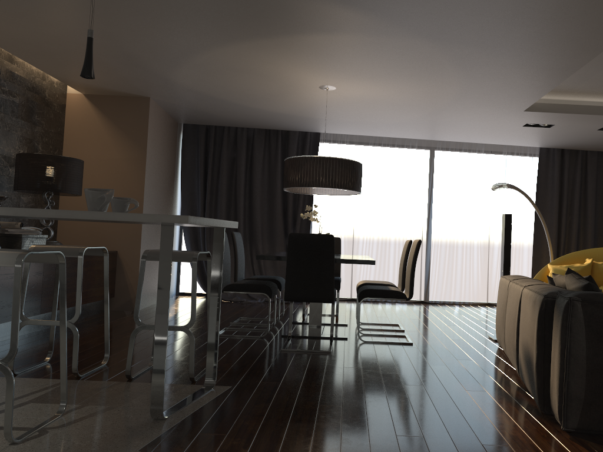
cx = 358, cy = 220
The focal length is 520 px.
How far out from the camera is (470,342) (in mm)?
4960

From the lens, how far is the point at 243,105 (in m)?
6.26

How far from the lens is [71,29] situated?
4134 millimetres

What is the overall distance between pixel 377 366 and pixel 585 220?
566cm

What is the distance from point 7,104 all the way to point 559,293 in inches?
206

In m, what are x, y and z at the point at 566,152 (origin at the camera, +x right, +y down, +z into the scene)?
(3.26, -1.07, 8.10)

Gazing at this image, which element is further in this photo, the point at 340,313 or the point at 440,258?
the point at 440,258

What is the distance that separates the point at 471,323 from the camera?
6249 mm

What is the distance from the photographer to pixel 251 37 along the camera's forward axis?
13.6 feet

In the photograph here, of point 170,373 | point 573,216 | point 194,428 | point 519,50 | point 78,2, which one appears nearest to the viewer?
point 194,428

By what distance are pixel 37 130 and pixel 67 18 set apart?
2.10 meters

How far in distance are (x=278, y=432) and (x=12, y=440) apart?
43.1 inches

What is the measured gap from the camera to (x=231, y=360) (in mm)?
3806

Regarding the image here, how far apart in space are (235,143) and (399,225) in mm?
2812

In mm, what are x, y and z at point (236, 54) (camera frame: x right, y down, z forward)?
(-1064, -1453, 4522)

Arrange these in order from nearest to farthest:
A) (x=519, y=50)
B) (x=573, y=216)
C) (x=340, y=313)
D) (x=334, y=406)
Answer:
1. (x=334, y=406)
2. (x=519, y=50)
3. (x=340, y=313)
4. (x=573, y=216)

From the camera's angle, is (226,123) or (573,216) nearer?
(226,123)

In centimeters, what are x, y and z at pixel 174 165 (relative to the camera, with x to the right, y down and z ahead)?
(-260, -79, 733)

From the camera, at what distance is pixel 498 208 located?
8361 millimetres

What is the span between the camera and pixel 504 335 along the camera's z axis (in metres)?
4.18

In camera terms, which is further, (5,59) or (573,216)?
(573,216)

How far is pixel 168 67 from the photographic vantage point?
4973mm

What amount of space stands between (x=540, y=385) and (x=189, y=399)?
1943 mm
